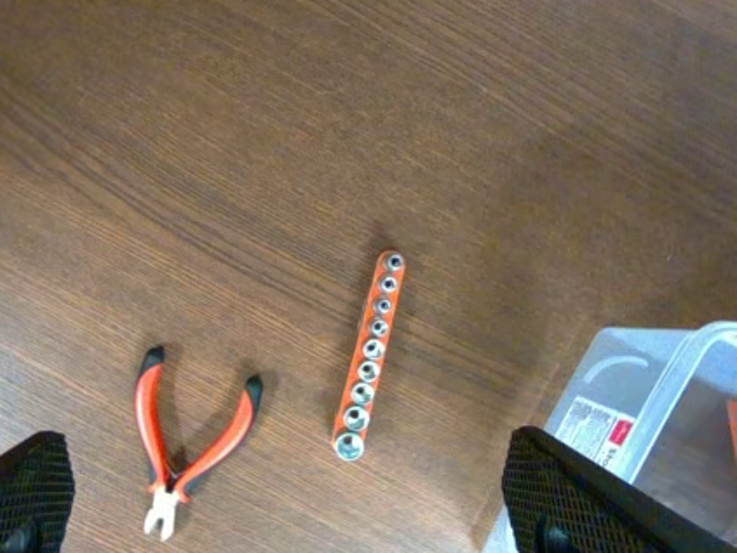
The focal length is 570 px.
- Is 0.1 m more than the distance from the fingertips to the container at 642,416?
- No.
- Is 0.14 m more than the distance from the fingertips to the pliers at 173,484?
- No.
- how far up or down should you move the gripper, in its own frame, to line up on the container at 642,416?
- 0.103 m down.
